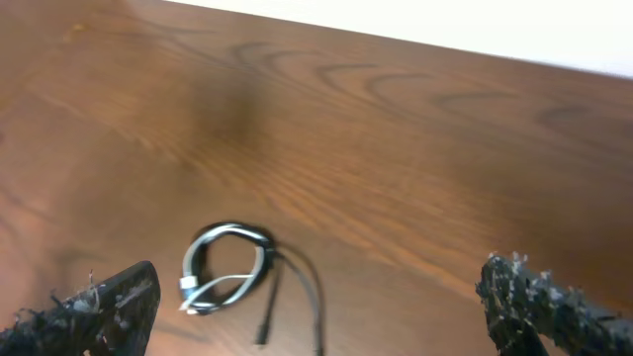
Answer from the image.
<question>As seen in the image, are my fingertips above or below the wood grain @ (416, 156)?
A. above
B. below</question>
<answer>B</answer>
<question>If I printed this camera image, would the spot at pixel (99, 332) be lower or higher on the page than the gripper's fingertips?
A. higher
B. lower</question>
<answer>B</answer>
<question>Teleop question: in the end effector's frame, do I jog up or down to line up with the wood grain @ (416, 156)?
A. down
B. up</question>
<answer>A</answer>
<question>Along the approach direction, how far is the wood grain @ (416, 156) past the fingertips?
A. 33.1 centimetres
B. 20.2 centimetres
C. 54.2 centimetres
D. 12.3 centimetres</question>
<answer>A</answer>
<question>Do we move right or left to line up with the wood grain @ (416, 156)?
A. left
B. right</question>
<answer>B</answer>
